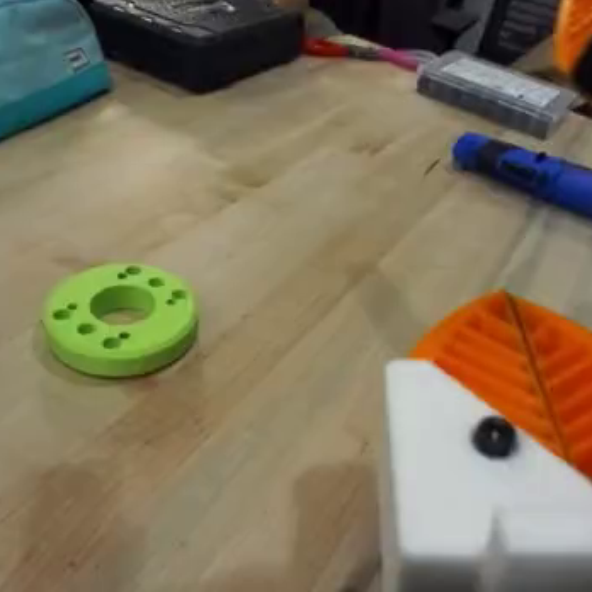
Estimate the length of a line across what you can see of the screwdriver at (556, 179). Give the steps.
Physical span: about 4.5 cm
Endpoints: (549, 202), (563, 159)
Span in the image = sqrt((563 - 549)^2 + (202 - 159)^2) = 45 px
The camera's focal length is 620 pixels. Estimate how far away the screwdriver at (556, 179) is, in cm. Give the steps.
Depth = focal length * physical span / span in the image = 620 * 4.5 / 45 = 62.0 cm
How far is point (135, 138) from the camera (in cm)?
59.0
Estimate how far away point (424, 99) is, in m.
0.823
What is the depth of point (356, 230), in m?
0.534
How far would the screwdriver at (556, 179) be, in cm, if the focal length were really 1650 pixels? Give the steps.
Depth = focal length * physical span / span in the image = 1650 * 4.5 / 45 = 165.0 cm
